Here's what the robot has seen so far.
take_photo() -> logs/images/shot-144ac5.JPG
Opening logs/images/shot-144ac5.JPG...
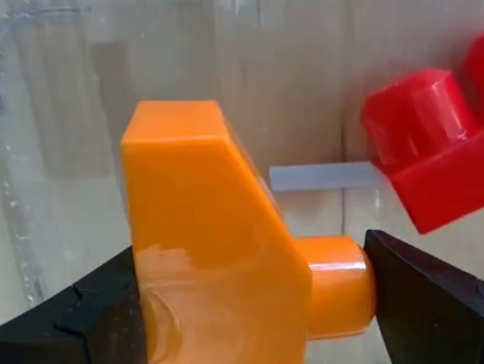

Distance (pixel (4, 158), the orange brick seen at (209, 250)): 11.3cm
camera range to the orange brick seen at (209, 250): 7.7cm
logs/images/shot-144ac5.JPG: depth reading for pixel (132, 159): 6.9cm
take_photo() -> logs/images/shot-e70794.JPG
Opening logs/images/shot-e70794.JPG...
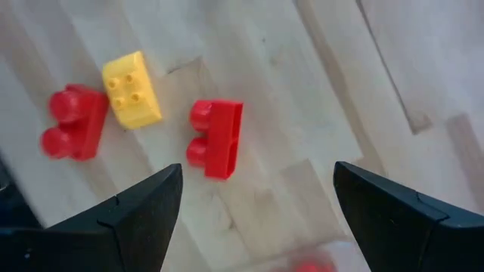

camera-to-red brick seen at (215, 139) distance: 19.3cm
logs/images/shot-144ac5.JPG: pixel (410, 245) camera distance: 9.3cm
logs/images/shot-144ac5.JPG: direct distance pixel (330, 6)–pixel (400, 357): 10.1cm
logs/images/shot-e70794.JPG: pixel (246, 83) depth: 21.4cm
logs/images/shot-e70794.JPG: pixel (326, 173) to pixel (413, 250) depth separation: 15.4cm
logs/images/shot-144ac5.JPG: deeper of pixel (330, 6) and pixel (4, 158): pixel (4, 158)
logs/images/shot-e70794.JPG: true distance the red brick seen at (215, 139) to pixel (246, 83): 5.7cm
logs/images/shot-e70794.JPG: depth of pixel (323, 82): 20.8cm
